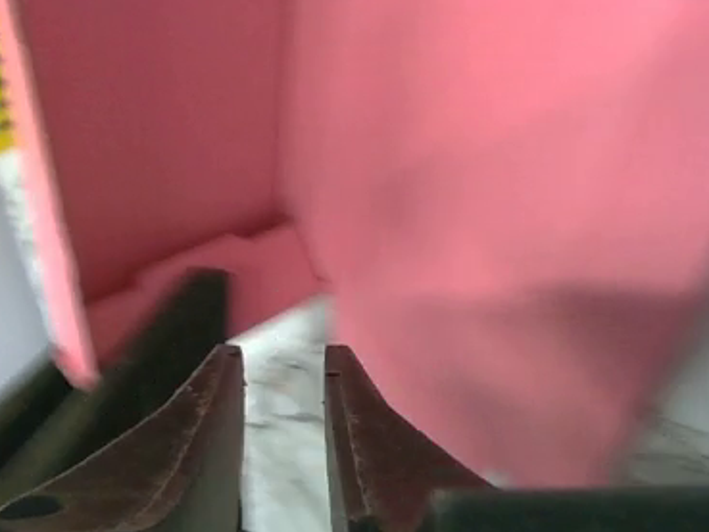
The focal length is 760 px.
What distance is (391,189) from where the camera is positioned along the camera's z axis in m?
0.192

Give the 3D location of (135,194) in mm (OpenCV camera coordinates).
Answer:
(-58, -19, 195)

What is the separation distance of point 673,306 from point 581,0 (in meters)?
0.057

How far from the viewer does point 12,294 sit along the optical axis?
0.699 meters

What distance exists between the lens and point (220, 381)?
0.409 feet

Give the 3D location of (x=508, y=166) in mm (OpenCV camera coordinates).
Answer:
(32, -21, 158)

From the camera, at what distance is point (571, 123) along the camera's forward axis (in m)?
0.142

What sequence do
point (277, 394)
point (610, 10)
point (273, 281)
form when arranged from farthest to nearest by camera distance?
point (277, 394), point (273, 281), point (610, 10)

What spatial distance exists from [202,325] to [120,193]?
4.2 cm

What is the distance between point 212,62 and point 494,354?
102 mm

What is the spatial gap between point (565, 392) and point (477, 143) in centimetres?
5.8

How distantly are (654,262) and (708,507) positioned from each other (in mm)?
112

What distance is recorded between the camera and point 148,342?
19.3cm

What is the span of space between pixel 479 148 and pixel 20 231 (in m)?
0.592

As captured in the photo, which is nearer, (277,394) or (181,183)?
(181,183)

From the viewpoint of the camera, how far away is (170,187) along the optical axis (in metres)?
0.203

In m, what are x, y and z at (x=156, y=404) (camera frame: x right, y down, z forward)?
(-0.052, 0.036, 0.195)

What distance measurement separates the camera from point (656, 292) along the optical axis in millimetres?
141

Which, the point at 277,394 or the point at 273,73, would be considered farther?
the point at 277,394

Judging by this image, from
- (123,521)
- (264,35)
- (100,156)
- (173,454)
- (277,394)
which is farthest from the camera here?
(277,394)

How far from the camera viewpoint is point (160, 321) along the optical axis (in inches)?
7.72

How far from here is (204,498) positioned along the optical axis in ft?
0.345

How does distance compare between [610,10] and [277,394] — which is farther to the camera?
[277,394]
